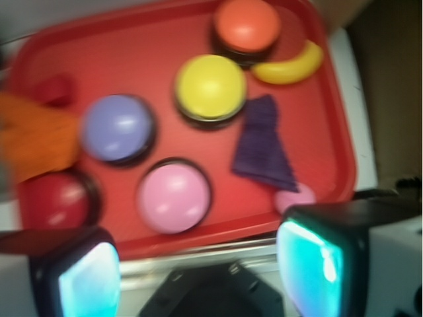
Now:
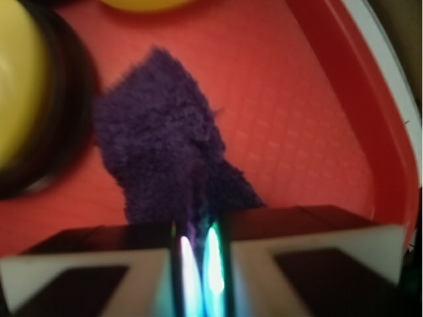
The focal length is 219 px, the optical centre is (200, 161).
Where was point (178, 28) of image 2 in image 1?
[276, 86]
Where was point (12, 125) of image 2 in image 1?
[228, 104]
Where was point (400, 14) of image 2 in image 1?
[376, 101]
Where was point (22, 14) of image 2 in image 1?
[238, 73]
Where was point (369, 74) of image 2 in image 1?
[343, 123]
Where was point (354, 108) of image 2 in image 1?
[336, 135]
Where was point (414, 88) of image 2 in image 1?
[374, 137]
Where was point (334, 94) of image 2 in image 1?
[329, 128]
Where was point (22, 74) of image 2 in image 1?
[235, 91]
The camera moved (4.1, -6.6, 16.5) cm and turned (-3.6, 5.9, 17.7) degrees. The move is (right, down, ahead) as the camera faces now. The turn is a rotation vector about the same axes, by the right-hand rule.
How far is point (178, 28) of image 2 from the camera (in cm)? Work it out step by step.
Match in image 1: (276, 86)
Lens distortion: small
Without the rotation = (276, 86) rotated by (3.6, -5.9, -17.7) degrees = (225, 56)
Shift in x = 225 - 178 = 47 px
Pixels from centre = 225 - 200 = 25 px
Depth = (focal length × move right - pixels from centre × move ahead) / shift = (219 × 4.1 - 25 × 16.5) / 47 = (897.9 - 412.5) / 47 = 485.4 / 47 = 10.3 cm
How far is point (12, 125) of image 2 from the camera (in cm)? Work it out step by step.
Match in image 1: (228, 104)
Lens distortion: too large to triangulate
Depth ≈ 6.2 cm
